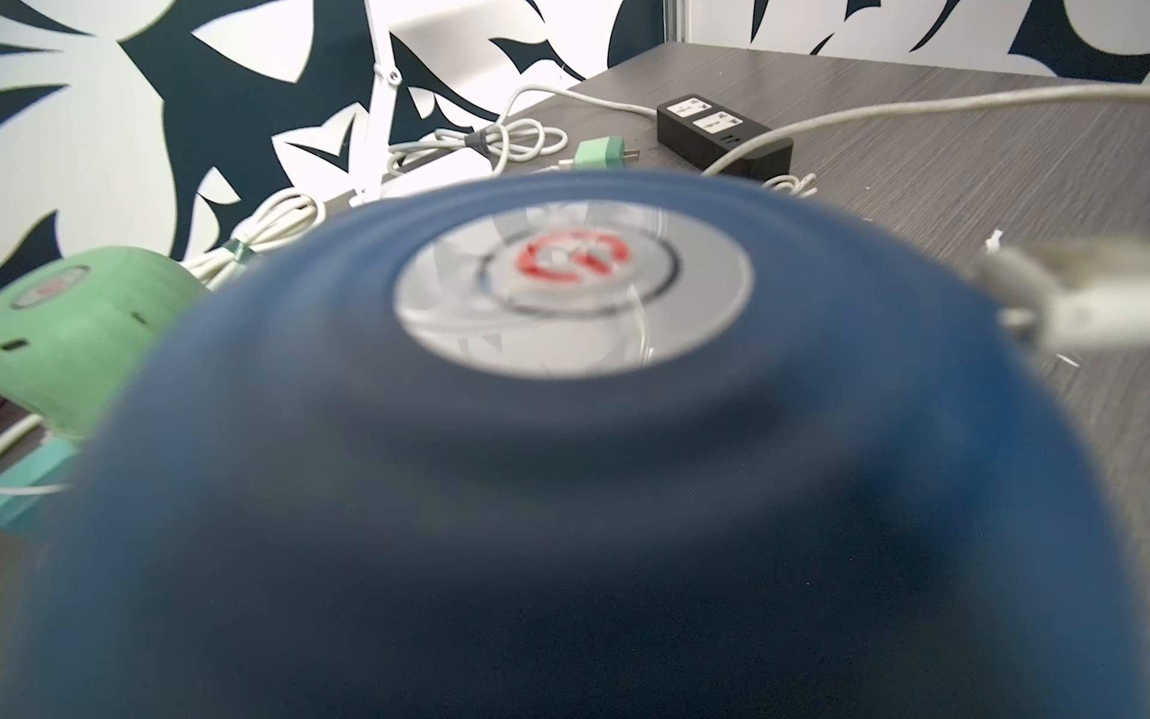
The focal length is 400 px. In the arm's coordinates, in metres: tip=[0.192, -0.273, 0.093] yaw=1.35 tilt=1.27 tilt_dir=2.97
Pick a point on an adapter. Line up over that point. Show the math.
Adapter: at (701, 128)
Spot straight below the gripper: (617, 651)
Error right in the image: about 0.102 m
Error up in the image: about 0.359 m
Image right, in the arm's axes = (cos(yaw), sin(yaw)) = (cos(1.35), sin(1.35)) = (0.219, 0.976)
Image up, in the arm's axes = (-sin(yaw), cos(yaw)) = (-0.976, 0.219)
Move = error right * image right + error up * image up = 0.102 * (0.219, 0.976) + 0.359 * (-0.976, 0.219) = (-0.328, 0.178) m
Goal = tip + move = (0.192, -0.273) + (-0.328, 0.178) = (-0.136, -0.095) m
Distance to move = sqrt((-0.328)^2 + 0.178^2) = 0.373 m
Lined up before the move (within 0.02 m)? 0.373 >= 0.02, so no
